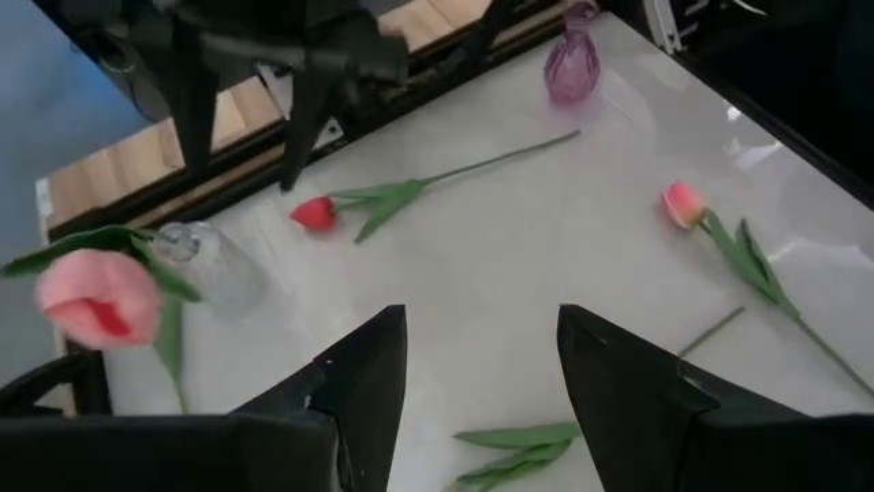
Gripper's trailing side when heading for the red tulip at (314, 213), camera view: left or right?
right
Taking error as where the robot ended minus where it should be, in image x increasing rightward: if it should be at the pale pink tulip at (684, 202) but ended at the red tulip at (314, 213), is the error positive or negative?
negative
